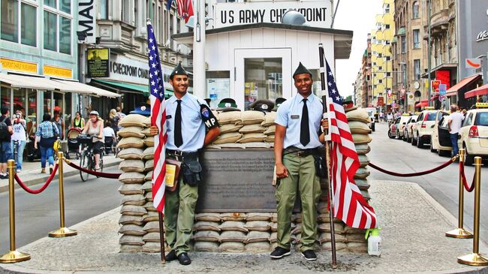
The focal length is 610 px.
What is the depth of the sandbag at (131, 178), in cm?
700.0
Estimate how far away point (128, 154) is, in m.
7.020
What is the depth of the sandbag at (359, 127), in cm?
685.5
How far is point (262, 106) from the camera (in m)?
7.938
